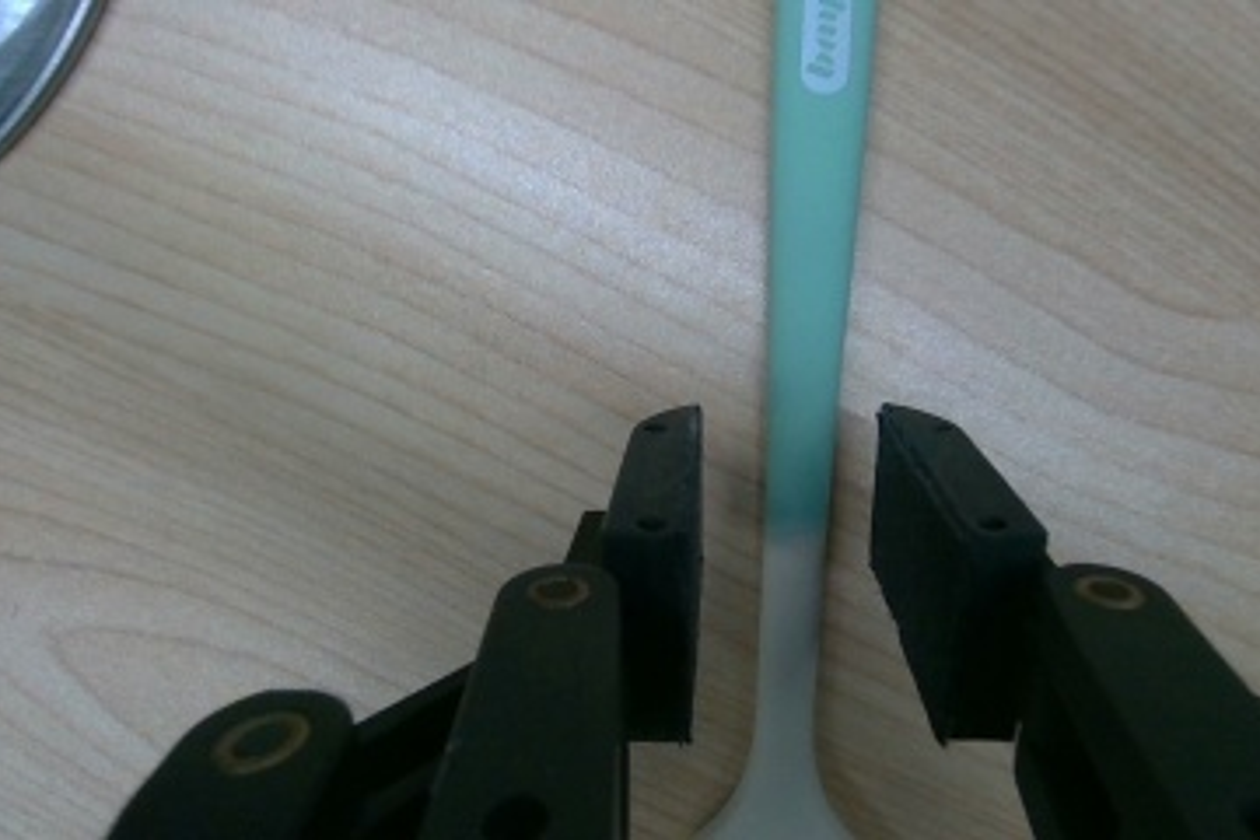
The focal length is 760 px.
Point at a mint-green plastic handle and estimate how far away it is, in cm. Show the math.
Location: (824, 68)
Edge pixels: (770, 265), (847, 271)
Span in the image = √((847 - 770)² + (271 - 265)²) = 77 px
Actual span ≈ 1.2 cm
Distance = focal length × actual span / span in the image = 760 × 1.2 / 77 = 11.8 cm
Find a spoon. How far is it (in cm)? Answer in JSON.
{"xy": [775, 806], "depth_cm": 12.3}
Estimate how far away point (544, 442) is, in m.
0.12
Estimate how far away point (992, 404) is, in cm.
12.0
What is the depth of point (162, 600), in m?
0.12
